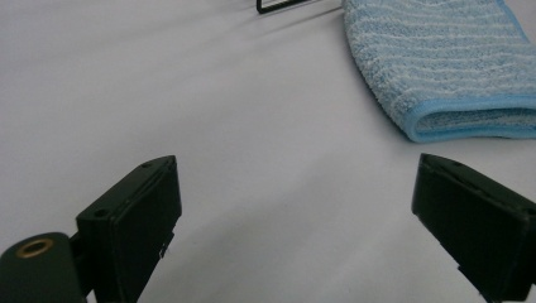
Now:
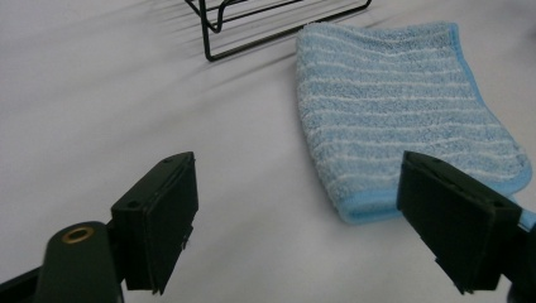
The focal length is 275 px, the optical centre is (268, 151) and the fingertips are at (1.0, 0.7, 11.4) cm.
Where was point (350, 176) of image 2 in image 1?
[416, 89]
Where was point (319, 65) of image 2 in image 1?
[368, 6]
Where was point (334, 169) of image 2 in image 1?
[398, 86]
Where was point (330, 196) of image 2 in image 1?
[394, 116]
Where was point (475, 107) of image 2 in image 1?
[523, 43]
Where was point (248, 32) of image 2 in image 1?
out of view
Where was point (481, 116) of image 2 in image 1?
[530, 49]
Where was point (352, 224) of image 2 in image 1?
[422, 142]
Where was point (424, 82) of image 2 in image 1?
[468, 24]
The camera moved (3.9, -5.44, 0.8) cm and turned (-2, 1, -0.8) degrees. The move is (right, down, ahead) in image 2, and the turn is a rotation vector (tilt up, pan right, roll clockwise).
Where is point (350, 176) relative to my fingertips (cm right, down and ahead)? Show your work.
In image 1: (416, 89)
Lens distortion: small
Corrected for the turn = (416, 89) rotated by (2, -1, 0.8) degrees = (412, 81)
Shift in y = 81 - 176 = -95 px
Pixels from centre = 81 - 151 = -70 px
Depth = (focal length * move down - pixels from centre * move ahead) / shift = (275 * (-5.44) - (-70) * 0.8) / (-95) = (-1496 - (-56)) / (-95) = -1440 / (-95) = 15.2 cm
Right of the camera = (x - centre x) * depth / focal length = (350 - 268) * 15.2 / 275 = 4.5 cm
Down from the camera = (y - centre y) * depth / focal length = (176 - 151) * 15.2 / 275 = 1.4 cm
From the fingertips = (right, down, depth) - fingertips = (4.5, 1.4, 15.2) - (1.0, 0.7, 11.4) = (3.5, 0.7, 3.8) cm
Is that point where the fingertips would close? no
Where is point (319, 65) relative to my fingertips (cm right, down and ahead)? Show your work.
In image 1: (368, 6)
Lens distortion: small
Corrected for the turn = (368, 6) rotated by (2, -1, 0.8) degrees = (367, -4)
Shift in y = -4 - 65 = -69 px
Pixels from centre = -4 - 151 = -155 px
Depth = (focal length * move down - pixels from centre * move ahead) / shift = (275 * (-5.44) - (-155) * 0.8) / (-69) = (-1496 - (-124)) / (-69) = -1372 / (-69) = 19.9 cm
Right of the camera = (x - centre x) * depth / focal length = (319 - 268) * 19.9 / 275 = 3.7 cm
Down from the camera = (y - centre y) * depth / focal length = (65 - 151) * 19.9 / 275 = -6.2 cm
From the fingertips = (right, down, depth) - fingertips = (3.7, -6.2, 19.9) - (1.0, 0.7, 11.4) = (2.7, -6.9, 8.5) cm
Is that point where the fingertips would close? no
